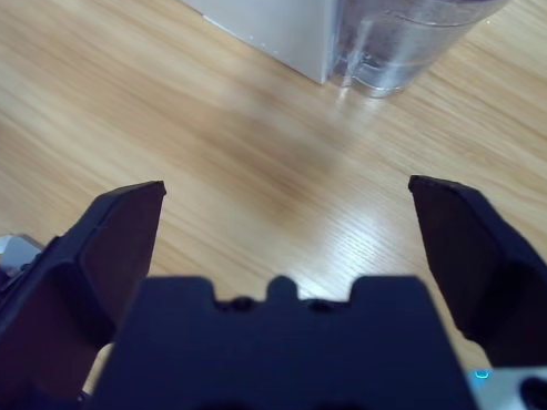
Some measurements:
Give me the range from the camera to pixel (498, 96).
A: 27.3 centimetres
B: 19.0 centimetres
A

In this picture, how far from the camera is pixel (70, 19)?
A: 31.3 centimetres
B: 21.3 centimetres
C: 14.4 centimetres
A

Report the depth value at the tank at (416, 18).
A: 8.7 centimetres
B: 22.3 centimetres
C: 14.0 centimetres
D: 35.6 centimetres
C

How far into the scene is pixel (385, 149), counting from the camera?
A: 28.8 centimetres
B: 44.8 centimetres
A

What's the camera depth reading for pixel (39, 206)?
A: 12.0 centimetres
B: 33.3 centimetres
C: 20.0 centimetres
D: 7.2 centimetres
B

Is pixel (290, 47) less than 10 centimetres away from where the picture was taken?
A: Yes
B: No
B

Please determine how far apart pixel (70, 19) and the tank at (416, 18) are.
A: 156.0 centimetres
B: 32.4 centimetres
C: 342.4 centimetres
D: 71.1 centimetres
B

How much farther than pixel (265, 44) is pixel (68, 149) from the camera?
A: 3.5 centimetres
B: 5.2 centimetres
B

